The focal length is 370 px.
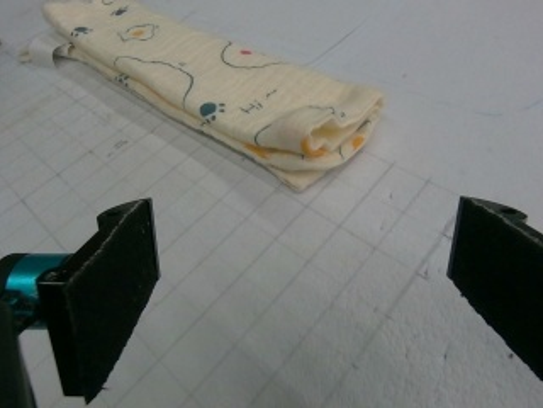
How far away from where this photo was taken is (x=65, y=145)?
236 millimetres

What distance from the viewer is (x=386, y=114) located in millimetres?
218

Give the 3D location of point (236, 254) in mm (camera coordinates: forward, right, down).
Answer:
(172, -16, 23)

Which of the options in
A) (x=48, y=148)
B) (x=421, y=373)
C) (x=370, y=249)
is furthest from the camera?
(x=48, y=148)

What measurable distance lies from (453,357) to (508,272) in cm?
6.7

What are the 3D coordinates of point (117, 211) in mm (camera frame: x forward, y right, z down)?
(90, -38, 2)

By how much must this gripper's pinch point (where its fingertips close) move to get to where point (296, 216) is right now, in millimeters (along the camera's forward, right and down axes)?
(68, 5, -2)

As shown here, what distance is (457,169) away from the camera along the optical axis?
0.19 meters

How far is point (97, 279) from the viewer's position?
0.07 metres

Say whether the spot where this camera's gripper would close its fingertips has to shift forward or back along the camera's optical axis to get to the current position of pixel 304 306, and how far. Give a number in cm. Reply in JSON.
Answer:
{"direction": "forward", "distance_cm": 4.0}

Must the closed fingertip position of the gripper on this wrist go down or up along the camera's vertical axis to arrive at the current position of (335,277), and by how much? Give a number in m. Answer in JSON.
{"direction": "down", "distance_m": 0.023}

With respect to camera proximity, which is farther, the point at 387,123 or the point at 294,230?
the point at 387,123

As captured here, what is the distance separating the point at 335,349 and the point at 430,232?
6.9 centimetres

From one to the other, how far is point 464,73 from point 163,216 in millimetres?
202

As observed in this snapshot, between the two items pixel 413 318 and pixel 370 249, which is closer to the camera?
pixel 413 318

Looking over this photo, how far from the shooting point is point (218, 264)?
0.17 meters

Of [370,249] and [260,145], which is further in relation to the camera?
[260,145]

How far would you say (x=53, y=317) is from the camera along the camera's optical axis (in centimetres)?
6.4

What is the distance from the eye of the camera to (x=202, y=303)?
15.7 centimetres

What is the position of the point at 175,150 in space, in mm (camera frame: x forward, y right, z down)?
(218, -57, -32)

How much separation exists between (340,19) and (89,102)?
0.659 ft

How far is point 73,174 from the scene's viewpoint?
0.712 feet

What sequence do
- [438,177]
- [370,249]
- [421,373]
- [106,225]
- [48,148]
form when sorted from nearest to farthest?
1. [106,225]
2. [421,373]
3. [370,249]
4. [438,177]
5. [48,148]

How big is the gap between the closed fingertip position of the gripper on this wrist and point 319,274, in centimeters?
5.5

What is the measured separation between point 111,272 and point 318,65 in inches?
8.66

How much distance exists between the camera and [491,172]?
0.18 metres

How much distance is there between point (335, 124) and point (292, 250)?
0.06 meters
